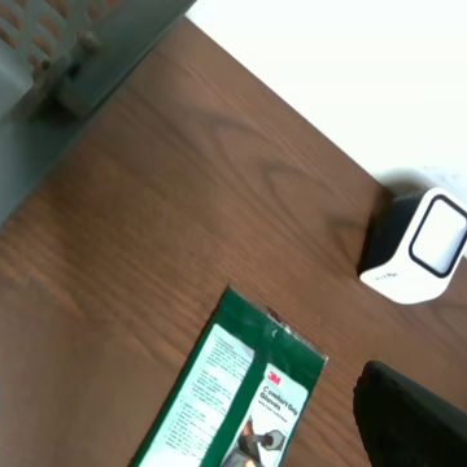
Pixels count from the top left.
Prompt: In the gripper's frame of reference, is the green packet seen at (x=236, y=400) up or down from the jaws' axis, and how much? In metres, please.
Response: 0.248 metres down

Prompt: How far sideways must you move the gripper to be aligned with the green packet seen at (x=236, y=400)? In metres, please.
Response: 0.056 metres right

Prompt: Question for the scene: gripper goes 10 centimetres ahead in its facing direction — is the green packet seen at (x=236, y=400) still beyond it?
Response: Yep

